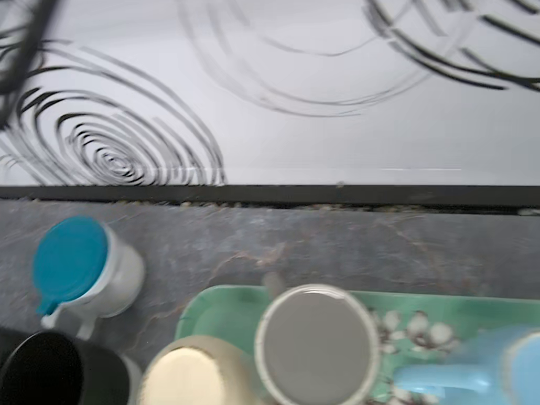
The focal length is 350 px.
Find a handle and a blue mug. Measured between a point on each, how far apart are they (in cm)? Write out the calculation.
Handle: pixel (425, 377), depth ~ 23.2 cm
Blue mug: pixel (530, 391), depth ~ 18.7 cm
Offset in the image plane ~ 3.5 cm
Depth offset = 23.2 - 18.7 = 4.5 cm
Straight-line distance = sqrt(offset in the image plane**2 + depth offset**2) = sqrt(3.5**2 + 4.5**2) = 5.7 cm
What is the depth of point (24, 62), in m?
0.346
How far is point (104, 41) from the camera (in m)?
0.305
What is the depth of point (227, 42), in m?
0.280
